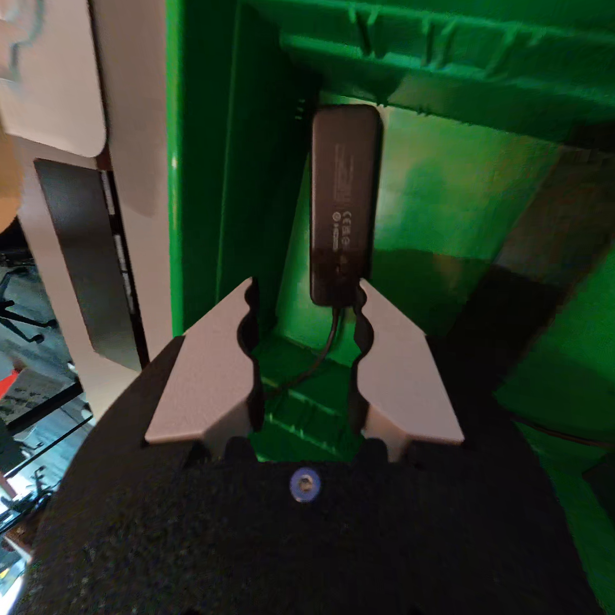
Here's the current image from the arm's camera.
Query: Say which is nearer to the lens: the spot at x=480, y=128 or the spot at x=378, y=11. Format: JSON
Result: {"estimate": "spot at x=378, y=11"}
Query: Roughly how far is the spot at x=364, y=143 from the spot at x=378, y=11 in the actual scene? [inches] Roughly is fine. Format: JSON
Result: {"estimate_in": 3}
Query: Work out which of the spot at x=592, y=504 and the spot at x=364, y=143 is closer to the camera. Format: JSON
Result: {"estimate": "spot at x=364, y=143"}
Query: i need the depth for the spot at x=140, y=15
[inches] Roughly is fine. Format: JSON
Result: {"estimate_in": 7}
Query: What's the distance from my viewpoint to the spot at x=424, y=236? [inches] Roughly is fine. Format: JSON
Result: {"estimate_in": 7}
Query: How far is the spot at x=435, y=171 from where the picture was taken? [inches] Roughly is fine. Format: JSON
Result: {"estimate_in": 6}
